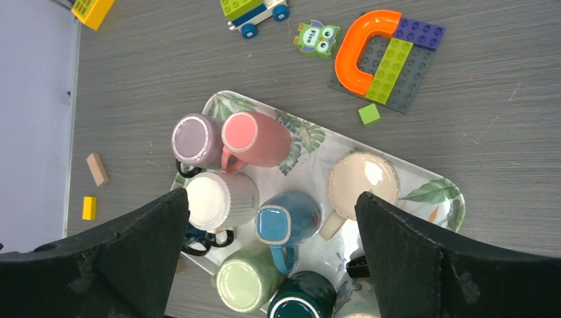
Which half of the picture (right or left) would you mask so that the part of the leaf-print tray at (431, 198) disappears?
right
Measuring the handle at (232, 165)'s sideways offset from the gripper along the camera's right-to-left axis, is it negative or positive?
positive
